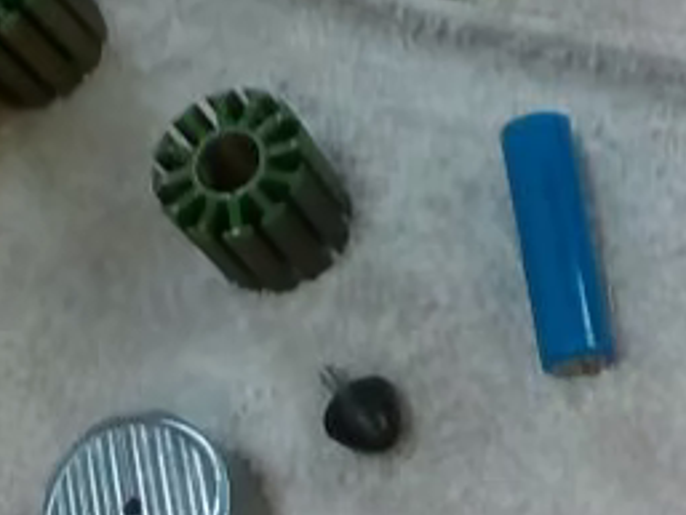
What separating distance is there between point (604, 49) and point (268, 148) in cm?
9.3

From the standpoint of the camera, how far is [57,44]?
45.1 cm

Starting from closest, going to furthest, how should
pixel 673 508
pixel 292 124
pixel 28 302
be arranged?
pixel 673 508 < pixel 292 124 < pixel 28 302

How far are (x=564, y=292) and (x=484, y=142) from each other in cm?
5.5

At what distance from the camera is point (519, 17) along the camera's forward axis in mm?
431

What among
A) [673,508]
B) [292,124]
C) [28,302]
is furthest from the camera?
[28,302]

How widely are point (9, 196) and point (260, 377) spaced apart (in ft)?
0.319

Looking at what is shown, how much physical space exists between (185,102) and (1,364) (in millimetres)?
88

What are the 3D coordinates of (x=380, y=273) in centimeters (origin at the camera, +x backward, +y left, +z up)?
(-41.9, -1.0, -0.4)

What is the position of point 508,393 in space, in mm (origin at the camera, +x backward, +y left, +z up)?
(-396, -41, -33)

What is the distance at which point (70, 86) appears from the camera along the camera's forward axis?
46.5cm

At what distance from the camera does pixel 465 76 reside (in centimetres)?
43.2

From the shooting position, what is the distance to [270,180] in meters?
0.393

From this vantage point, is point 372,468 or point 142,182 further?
point 142,182

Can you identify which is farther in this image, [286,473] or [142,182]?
[142,182]

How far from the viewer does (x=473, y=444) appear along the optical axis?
0.394 m

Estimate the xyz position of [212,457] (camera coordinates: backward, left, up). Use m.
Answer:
(-0.384, 0.031, -0.048)

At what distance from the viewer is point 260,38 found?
455mm

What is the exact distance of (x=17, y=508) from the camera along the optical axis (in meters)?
0.424

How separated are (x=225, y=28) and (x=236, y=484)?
0.462ft

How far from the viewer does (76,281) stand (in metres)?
0.444

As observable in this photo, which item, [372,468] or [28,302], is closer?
[372,468]
